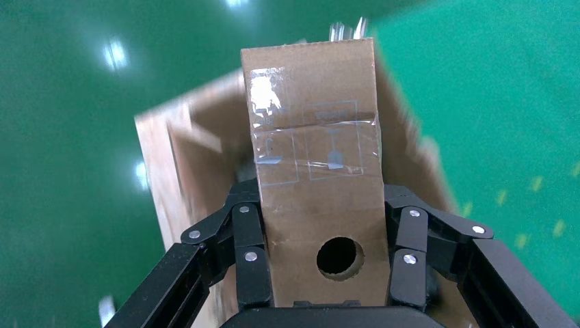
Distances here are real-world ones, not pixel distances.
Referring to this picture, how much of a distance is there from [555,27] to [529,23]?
0.04 metres

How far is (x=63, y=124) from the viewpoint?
0.65 m

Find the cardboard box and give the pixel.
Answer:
(315, 184)

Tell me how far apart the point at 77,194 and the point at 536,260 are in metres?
0.88

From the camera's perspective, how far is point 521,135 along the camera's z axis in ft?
1.67

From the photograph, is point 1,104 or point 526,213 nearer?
point 526,213

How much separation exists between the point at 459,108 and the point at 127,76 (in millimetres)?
672

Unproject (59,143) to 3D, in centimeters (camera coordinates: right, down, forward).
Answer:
(-50.7, -5.4, 64.7)

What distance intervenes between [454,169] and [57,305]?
0.82 meters

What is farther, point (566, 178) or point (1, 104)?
point (1, 104)

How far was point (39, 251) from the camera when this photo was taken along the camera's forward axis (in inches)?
24.71

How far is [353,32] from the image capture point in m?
0.58

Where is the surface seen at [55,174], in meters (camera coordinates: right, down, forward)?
(-0.510, 0.015, 0.640)

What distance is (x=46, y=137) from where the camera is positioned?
655 millimetres

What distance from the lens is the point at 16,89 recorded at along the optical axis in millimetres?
684

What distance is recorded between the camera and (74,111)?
0.65 metres

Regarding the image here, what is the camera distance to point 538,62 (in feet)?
1.70
